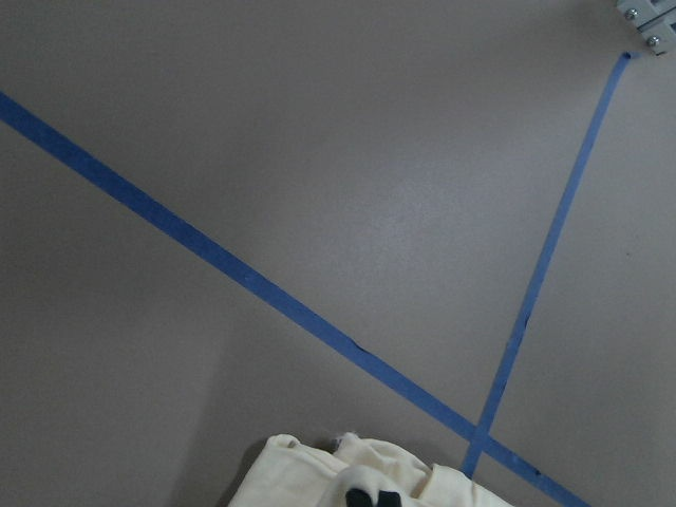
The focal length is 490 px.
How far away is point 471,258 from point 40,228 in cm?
23.3

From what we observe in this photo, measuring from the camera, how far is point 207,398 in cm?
22.4

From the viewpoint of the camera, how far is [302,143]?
269mm

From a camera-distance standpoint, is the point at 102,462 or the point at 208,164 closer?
the point at 102,462

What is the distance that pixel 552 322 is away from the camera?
0.332 m

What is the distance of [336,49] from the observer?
0.945ft

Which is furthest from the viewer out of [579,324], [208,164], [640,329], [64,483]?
[640,329]

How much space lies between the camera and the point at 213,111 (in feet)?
0.816

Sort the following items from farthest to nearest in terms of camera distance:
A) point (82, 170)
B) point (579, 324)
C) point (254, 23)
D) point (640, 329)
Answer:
1. point (640, 329)
2. point (579, 324)
3. point (254, 23)
4. point (82, 170)

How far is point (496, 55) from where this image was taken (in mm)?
348

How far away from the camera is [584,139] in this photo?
0.378 meters

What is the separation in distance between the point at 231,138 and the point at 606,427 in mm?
308

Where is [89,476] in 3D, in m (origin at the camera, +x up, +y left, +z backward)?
(-0.090, 0.102, -0.199)

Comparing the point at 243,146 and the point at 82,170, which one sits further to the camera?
the point at 243,146

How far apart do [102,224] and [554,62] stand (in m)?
0.340

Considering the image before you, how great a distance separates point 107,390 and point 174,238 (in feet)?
0.237

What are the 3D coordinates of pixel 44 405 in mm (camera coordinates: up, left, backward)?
(-60, 118, -197)

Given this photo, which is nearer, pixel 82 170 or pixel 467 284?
pixel 82 170

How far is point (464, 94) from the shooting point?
1.076ft

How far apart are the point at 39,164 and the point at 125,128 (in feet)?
0.130

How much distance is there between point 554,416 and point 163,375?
0.797ft

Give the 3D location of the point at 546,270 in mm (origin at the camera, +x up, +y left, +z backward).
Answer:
(-10, -143, -338)

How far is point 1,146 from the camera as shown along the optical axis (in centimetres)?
20.5
